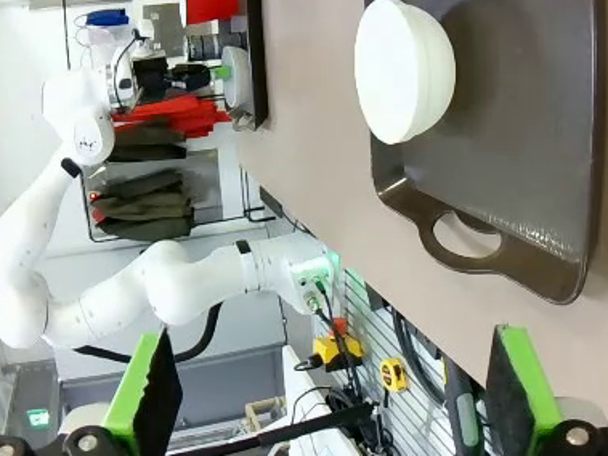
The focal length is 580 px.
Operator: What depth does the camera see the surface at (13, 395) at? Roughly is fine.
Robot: 490 cm
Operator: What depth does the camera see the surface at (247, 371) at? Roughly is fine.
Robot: 543 cm
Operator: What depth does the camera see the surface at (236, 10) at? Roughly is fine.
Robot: 107 cm
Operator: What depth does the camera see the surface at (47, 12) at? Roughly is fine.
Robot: 391 cm
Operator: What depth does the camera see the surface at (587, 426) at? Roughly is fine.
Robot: 9 cm
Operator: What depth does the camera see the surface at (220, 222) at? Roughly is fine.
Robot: 515 cm
